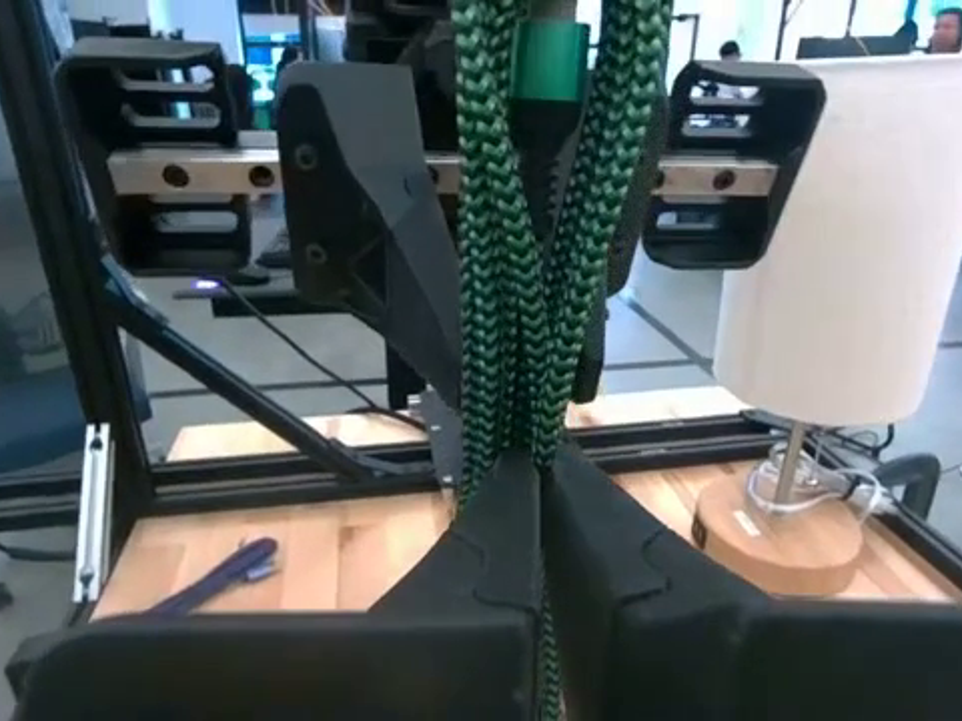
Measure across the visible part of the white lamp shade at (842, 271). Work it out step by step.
True span ≈ 24.3 cm
Endpoints: (799, 420), (906, 57)
Span in pixels = √((906 - 799)² + (420 - 57)²) = 378 px
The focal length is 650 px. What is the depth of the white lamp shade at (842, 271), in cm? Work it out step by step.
Depth = focal length · true span / span in pixels = 650 · 24.3 / 378 = 41.8 cm
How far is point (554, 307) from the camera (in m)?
0.095
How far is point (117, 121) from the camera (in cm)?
15.6
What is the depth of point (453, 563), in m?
0.066
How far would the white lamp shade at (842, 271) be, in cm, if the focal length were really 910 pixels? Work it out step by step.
Depth = focal length · true span / span in pixels = 910 · 24.3 / 378 = 58.5 cm
